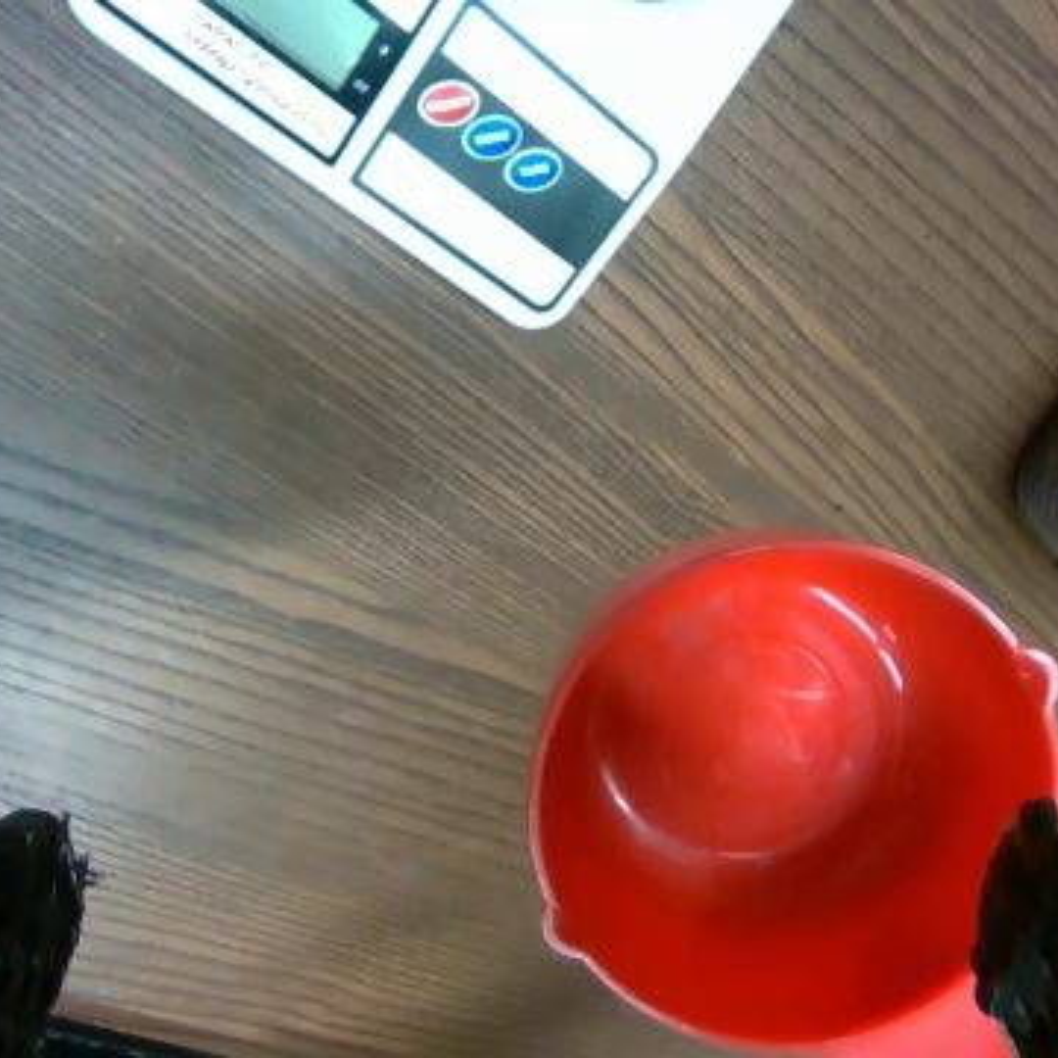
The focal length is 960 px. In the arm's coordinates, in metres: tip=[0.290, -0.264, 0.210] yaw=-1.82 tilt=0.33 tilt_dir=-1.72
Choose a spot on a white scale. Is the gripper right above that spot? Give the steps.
White scale: at (492, 119)
Going straight down, the gripper lands at: (302, 357)
Error right in the picture: about 0.054 m
Error up in the picture: about 0.065 m
Picture right, in the arm's axes = (cos(yaw), sin(yaw)) = (cos(-1.82), sin(-1.82)) = (-0.247, -0.969)
Picture up, in the arm's axes = (-sin(yaw), cos(yaw)) = (0.969, -0.247)
Move = error right * picture right + error up * picture up = 0.054 * (-0.247, -0.969) + 0.065 * (0.969, -0.247) = (0.050, -0.068) m
Goal = tip + move = (0.290, -0.264) + (0.050, -0.068) = (0.340, -0.332) m
Length of the move = sqrt(0.050^2 + (-0.068)^2) = 0.084 m
Lined up (within 0.02 m)? 0.084 >= 0.02, so no
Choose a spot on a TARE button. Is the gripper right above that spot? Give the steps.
TARE button: at (536, 166)
Going straight down, the gripper lands at: (302, 357)
Error right in the picture: about 0.066 m
Error up in the picture: about 0.054 m
Picture right, in the arm's axes = (cos(yaw), sin(yaw)) = (cos(-1.82), sin(-1.82)) = (-0.247, -0.969)
Picture up, in the arm's axes = (-sin(yaw), cos(yaw)) = (0.969, -0.247)
Move = error right * picture right + error up * picture up = 0.066 * (-0.247, -0.969) + 0.054 * (0.969, -0.247) = (0.036, -0.077) m
Goal = tip + move = (0.290, -0.264) + (0.036, -0.077) = (0.326, -0.341) m
Length of the move = sqrt(0.036^2 + (-0.077)^2) = 0.085 m
Lined up (within 0.02 m)? 0.085 >= 0.02, so no
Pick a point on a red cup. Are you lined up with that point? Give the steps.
Red cup: at (797, 750)
Going straight down, the gripper lands at: (302, 357)
Error right in the picture: about 0.045 m
Error up in the picture: about -0.011 m
Picture right, in the arm's axes = (cos(yaw), sin(yaw)) = (cos(-1.82), sin(-1.82)) = (-0.247, -0.969)
Picture up, in the arm's axes = (-sin(yaw), cos(yaw)) = (0.969, -0.247)
Move = error right * picture right + error up * picture up = 0.045 * (-0.247, -0.969) + (-0.011) * (0.969, -0.247) = (-0.022, -0.041) m
Goal = tip + move = (0.290, -0.264) + (-0.022, -0.041) = (0.268, -0.305) m
Length of the move = sqrt((-0.022)^2 + (-0.041)^2) = 0.047 m
Lined up (within 0.02 m)? 0.047 >= 0.02, so no
